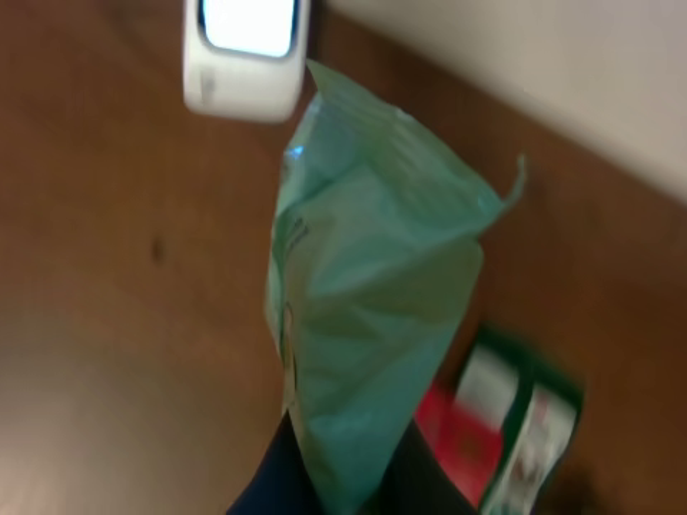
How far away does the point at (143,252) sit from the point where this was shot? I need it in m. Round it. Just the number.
0.36
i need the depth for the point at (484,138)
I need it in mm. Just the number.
470
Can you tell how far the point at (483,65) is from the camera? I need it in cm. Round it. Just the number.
46
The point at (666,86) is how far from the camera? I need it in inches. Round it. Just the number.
17
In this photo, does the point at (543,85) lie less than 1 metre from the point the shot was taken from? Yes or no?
yes
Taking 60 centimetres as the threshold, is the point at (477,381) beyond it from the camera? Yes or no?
no
